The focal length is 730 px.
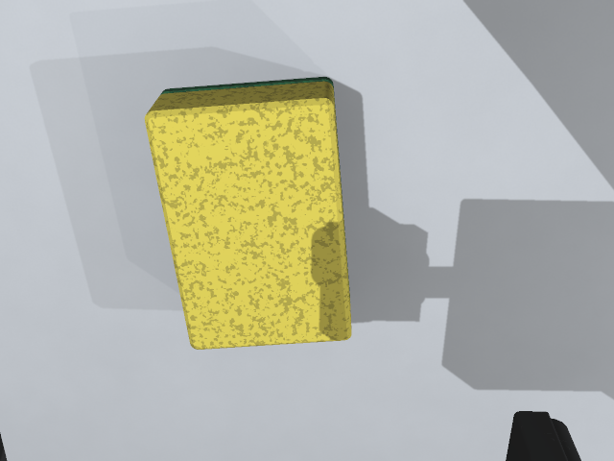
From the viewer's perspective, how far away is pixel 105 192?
1.073 ft

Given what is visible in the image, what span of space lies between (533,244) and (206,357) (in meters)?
0.169

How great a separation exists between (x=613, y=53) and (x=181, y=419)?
0.273 metres

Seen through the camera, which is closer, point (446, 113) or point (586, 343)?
point (446, 113)

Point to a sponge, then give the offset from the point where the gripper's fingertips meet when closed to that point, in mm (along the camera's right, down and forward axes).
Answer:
(254,210), offset (-12, -50, 156)

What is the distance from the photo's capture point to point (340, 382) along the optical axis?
1.220 feet

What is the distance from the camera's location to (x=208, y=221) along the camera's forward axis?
11.63 inches

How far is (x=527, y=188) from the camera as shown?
1.049ft

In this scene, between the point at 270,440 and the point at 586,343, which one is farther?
the point at 270,440

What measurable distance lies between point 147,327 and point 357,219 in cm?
11.8

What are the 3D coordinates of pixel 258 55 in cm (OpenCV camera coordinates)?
(-2.0, -7.1, 29.7)

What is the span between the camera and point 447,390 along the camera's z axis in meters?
0.372

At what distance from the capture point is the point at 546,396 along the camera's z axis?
0.372 m

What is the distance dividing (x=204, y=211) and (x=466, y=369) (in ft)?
0.530

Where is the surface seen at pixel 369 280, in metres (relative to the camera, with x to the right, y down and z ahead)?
(0.030, 0.024, 0.344)

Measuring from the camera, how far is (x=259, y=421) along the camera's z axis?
38.5 centimetres

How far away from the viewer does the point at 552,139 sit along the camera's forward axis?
30.9 centimetres

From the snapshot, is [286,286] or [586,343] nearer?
[286,286]
